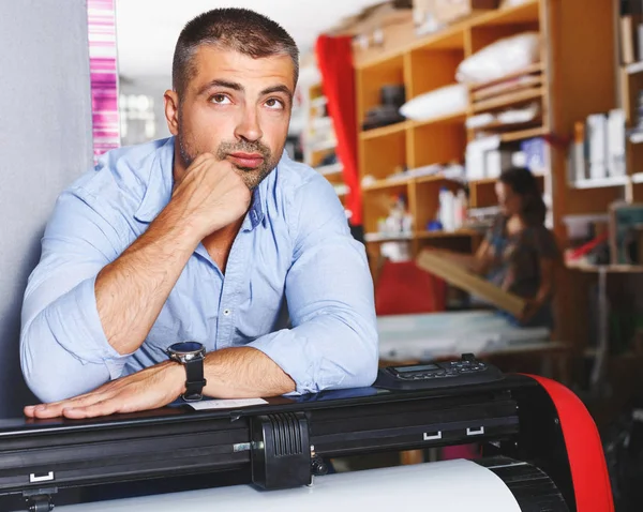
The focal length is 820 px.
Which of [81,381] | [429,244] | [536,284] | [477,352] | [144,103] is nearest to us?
[81,381]

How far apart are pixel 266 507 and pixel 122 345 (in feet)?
1.19

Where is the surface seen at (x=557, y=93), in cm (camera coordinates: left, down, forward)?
(-125, -86, 430)

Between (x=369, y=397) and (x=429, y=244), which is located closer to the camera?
(x=369, y=397)

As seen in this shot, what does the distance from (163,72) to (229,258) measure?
45 centimetres

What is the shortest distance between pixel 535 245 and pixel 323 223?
2.38m

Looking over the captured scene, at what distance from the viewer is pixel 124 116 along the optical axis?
1.74 m

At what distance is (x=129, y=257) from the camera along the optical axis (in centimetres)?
111

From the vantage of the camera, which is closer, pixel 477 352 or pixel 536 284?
pixel 477 352

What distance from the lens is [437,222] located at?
5.71 metres

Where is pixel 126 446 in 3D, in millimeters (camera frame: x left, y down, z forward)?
(197, 193, 827)

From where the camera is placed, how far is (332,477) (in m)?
0.91

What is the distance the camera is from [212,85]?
4.19 feet

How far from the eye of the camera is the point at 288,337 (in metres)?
1.13

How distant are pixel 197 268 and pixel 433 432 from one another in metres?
0.52

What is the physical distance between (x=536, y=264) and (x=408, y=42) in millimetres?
2921

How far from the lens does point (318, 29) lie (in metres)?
5.88

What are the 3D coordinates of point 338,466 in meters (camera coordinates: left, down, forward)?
(-0.05, 0.57, 2.22)

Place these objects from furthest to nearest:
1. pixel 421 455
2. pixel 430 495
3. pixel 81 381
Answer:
pixel 421 455 > pixel 81 381 > pixel 430 495

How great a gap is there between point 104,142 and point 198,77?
31cm

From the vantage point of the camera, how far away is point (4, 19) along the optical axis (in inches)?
49.3

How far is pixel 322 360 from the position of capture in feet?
3.67

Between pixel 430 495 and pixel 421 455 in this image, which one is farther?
pixel 421 455
